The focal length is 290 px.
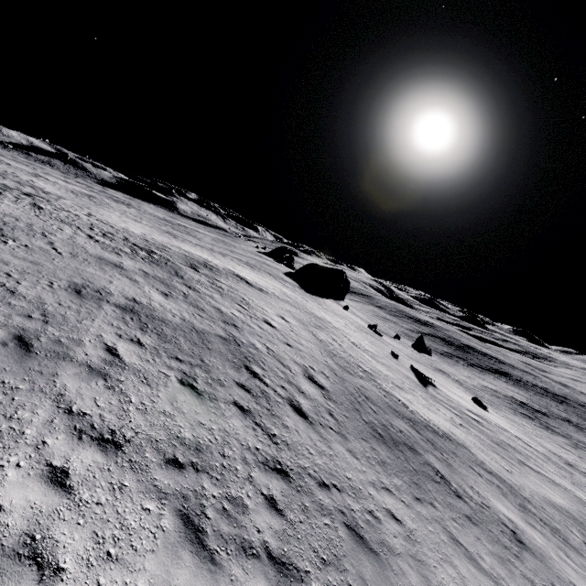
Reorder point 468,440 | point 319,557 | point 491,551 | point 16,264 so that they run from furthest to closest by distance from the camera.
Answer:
point 468,440
point 16,264
point 491,551
point 319,557

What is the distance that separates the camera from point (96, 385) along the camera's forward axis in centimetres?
685

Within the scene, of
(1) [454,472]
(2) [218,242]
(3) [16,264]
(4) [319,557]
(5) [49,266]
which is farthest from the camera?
(2) [218,242]

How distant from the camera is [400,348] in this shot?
171 ft

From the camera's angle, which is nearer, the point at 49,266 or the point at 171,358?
the point at 171,358

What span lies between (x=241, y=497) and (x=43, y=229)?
687 inches

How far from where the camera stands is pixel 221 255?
42.3 metres

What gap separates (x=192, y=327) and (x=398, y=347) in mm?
46466

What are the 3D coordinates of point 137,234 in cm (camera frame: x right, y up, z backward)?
(-1448, 543, -2734)

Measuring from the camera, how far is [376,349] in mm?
32625

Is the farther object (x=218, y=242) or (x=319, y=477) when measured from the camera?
(x=218, y=242)

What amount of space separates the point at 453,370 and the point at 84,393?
67.6 metres

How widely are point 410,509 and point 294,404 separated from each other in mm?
4827

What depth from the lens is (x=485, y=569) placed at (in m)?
8.41

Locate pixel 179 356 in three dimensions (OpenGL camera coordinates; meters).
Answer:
(-3.87, -2.16, -9.95)

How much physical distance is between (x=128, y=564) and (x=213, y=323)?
1003 centimetres

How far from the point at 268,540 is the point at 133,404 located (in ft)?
13.7

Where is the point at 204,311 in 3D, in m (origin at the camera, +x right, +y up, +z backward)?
(-4.47, -0.95, -14.82)

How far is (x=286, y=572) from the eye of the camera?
17.8 feet

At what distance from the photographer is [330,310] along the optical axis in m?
41.3

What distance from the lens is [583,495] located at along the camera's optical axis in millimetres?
21172

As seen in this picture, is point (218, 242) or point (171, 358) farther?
point (218, 242)

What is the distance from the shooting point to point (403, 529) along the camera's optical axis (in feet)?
26.7
